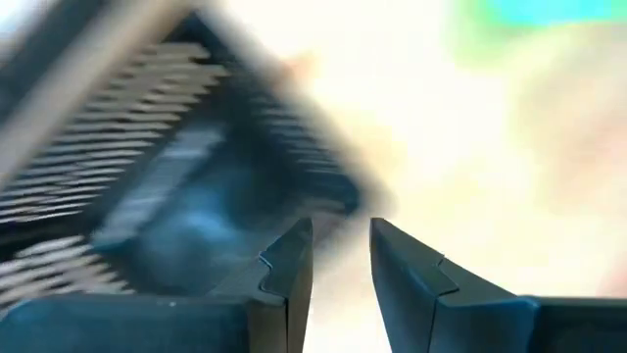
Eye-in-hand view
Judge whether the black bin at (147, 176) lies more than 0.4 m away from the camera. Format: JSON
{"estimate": false}
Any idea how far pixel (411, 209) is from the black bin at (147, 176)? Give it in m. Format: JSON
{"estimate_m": 0.152}
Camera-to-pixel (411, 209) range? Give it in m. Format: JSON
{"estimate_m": 0.193}
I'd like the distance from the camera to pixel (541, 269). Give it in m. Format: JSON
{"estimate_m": 0.206}
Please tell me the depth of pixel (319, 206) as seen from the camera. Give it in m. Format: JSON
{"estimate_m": 0.186}
